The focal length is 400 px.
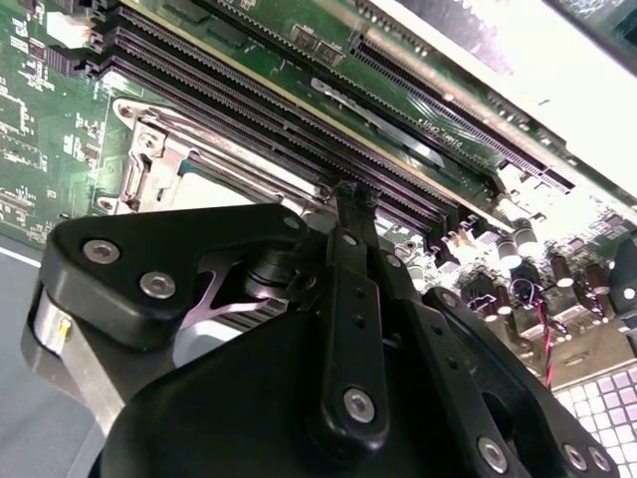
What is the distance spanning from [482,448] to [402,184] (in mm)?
100

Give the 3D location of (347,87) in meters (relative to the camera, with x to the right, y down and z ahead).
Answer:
(0.010, -0.047, 0.123)

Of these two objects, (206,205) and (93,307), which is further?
(206,205)

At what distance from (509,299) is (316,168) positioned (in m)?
0.11

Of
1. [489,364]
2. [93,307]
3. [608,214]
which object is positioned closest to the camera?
[93,307]

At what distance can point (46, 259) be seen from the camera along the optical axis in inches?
2.75

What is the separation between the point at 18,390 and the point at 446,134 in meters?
0.21

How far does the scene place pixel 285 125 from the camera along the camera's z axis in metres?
0.14

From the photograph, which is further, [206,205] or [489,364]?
[206,205]

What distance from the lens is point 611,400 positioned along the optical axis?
153 mm

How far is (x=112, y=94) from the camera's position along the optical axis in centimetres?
14.2

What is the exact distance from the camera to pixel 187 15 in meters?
0.10

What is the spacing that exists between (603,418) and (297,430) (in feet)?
0.50

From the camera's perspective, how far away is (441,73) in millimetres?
52

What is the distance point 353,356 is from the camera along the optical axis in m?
0.07

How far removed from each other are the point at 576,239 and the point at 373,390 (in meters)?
0.14

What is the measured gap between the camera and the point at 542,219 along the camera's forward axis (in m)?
0.15

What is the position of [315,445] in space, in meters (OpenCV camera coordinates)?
(0.000, 0.032, 0.060)

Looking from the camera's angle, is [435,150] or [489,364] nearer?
[489,364]

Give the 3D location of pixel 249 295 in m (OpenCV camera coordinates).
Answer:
(-0.019, 0.016, 0.109)

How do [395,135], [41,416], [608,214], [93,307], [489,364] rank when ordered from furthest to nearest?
[41,416]
[608,214]
[395,135]
[489,364]
[93,307]

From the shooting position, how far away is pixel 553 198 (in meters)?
0.15

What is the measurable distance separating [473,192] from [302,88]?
0.199 ft
